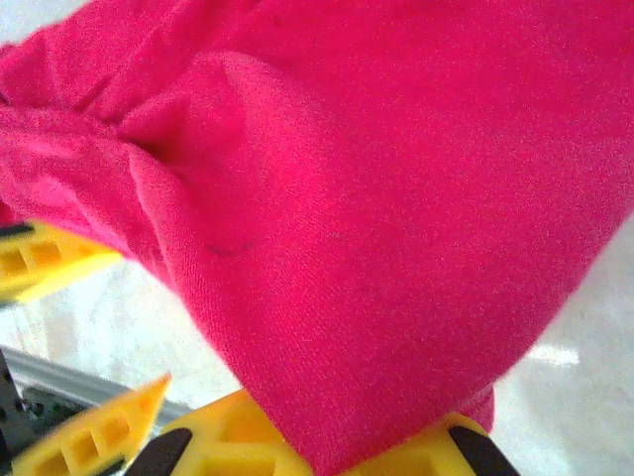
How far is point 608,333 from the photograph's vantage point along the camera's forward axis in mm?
198

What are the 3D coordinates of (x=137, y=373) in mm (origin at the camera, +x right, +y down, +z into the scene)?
(-184, 141, 406)

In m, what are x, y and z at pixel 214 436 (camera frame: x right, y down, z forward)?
(-0.016, 0.031, 0.061)

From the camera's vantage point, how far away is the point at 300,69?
0.787ft

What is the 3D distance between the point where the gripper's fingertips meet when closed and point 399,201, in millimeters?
118

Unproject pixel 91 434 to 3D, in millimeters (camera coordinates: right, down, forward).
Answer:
(-91, 81, 159)

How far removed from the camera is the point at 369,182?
19.4cm

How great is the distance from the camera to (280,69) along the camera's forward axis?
243mm

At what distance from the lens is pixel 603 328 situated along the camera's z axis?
0.650 ft

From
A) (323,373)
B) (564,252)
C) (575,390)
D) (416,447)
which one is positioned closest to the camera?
(416,447)

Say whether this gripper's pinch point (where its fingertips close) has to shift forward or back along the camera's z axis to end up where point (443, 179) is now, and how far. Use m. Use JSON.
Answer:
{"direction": "forward", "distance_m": 0.101}

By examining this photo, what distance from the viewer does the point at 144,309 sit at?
1.241 feet

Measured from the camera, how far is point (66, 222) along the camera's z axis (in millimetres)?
349

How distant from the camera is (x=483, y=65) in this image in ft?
0.651

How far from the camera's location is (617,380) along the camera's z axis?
0.200 m

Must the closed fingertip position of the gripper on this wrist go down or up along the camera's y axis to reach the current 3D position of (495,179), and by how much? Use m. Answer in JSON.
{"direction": "up", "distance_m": 0.064}

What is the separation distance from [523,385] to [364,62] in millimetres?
209

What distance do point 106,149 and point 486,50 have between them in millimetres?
279

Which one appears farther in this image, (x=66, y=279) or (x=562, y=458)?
(x=562, y=458)

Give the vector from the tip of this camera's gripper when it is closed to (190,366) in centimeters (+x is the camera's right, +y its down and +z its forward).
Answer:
(-11.5, 8.3, 26.8)

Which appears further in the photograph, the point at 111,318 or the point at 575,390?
the point at 111,318

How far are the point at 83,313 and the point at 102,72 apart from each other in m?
0.262

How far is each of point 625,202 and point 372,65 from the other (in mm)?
145

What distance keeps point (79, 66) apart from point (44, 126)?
6.2cm

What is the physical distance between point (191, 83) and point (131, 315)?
24.1 centimetres

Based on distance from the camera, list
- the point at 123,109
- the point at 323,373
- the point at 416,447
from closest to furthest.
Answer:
1. the point at 416,447
2. the point at 323,373
3. the point at 123,109
